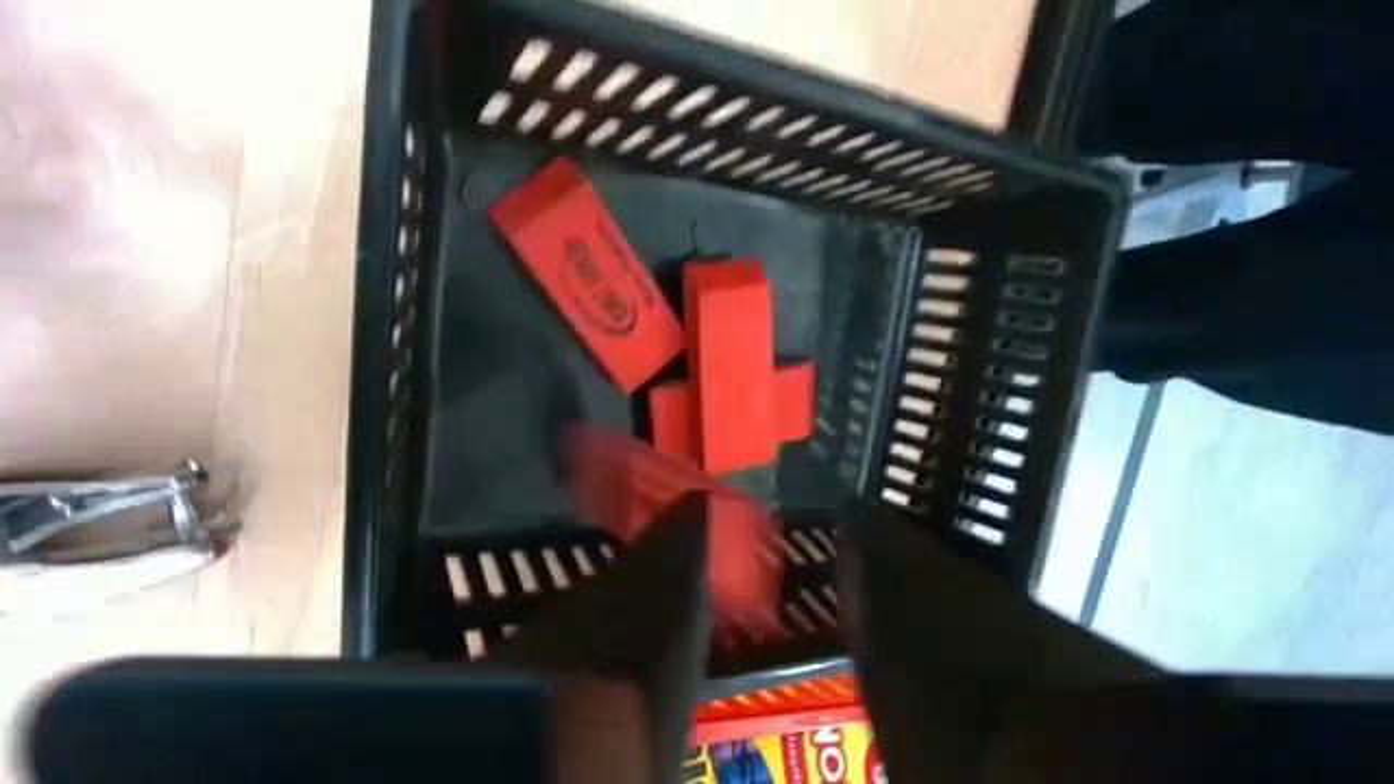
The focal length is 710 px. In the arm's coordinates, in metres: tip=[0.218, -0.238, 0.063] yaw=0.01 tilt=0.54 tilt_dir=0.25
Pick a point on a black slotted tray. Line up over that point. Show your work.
Black slotted tray: at (985, 325)
Where the gripper would land: (608, 429)
Error right in the image ~ 0.097 m
Error up in the image ~ 0.020 m
Image right, in the arm's axes = (cos(yaw), sin(yaw)) = (cos(0.01), sin(0.01)) = (1.000, 0.010)
Image up, in the arm's axes = (-sin(yaw), cos(yaw)) = (-0.010, 1.000)
Move = error right * image right + error up * image up = 0.097 * (1.000, 0.010) + 0.020 * (-0.010, 1.000) = (0.097, 0.021) m
Target = tip + move = (0.218, -0.238) + (0.097, 0.021) = (0.315, -0.217) m
Distance to move = sqrt(0.097**2 + 0.021**2) = 0.099 m
Lined up already (within 0.02 m)? 0.099 >= 0.02, so no
